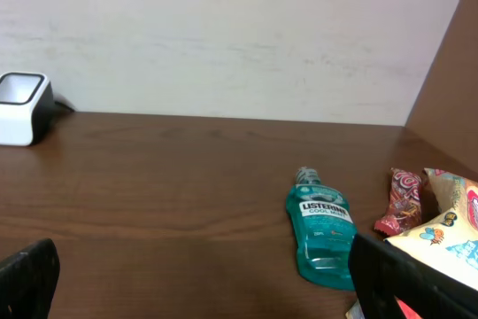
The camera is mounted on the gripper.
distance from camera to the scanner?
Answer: Its depth is about 44.2 centimeters.
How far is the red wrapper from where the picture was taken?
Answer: It's about 38.5 centimeters away.
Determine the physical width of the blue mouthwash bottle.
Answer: Looks like 6.7 centimeters.
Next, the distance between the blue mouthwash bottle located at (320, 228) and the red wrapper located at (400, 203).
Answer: The distance is about 16.5 centimeters.
